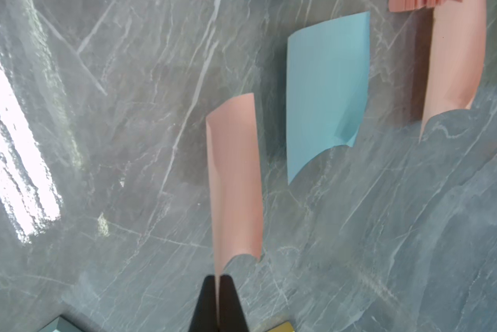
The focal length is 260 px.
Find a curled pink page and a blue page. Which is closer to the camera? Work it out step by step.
Curled pink page: at (458, 35), depth ≈ 17.9 cm
Blue page: at (329, 48), depth ≈ 15.5 cm
Compare the depths: 15.5 < 17.9
Closer to the camera: blue page
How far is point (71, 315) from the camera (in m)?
0.159
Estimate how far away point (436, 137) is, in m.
0.209
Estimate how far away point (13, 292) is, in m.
0.144
